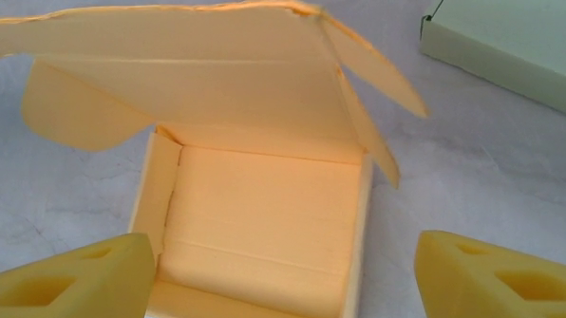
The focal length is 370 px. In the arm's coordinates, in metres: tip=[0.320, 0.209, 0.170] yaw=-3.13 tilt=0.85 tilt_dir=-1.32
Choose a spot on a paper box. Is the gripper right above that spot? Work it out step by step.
Paper box: at (250, 210)
Where the gripper would land: (347, 250)
Offset right in the image ≈ -0.066 m
Offset up in the image ≈ 0.028 m
Image right, in the arm's axes = (cos(yaw), sin(yaw)) = (cos(-3.13), sin(-3.13)) = (-1.000, -0.012)
Image up, in the arm's axes = (-sin(yaw), cos(yaw)) = (0.012, -1.000)
Move = offset right × image right + offset up × image up = -0.066 × (-1.000, -0.012) + 0.028 × (0.012, -1.000) = (0.066, -0.027) m
Target = tip + move = (0.320, 0.209) + (0.066, -0.027) = (0.386, 0.182) m
Length of the move = √(0.066² + (-0.027)²) = 0.071 m
Lined up (within 0.02 m)? 0.071 ≥ 0.02, so no
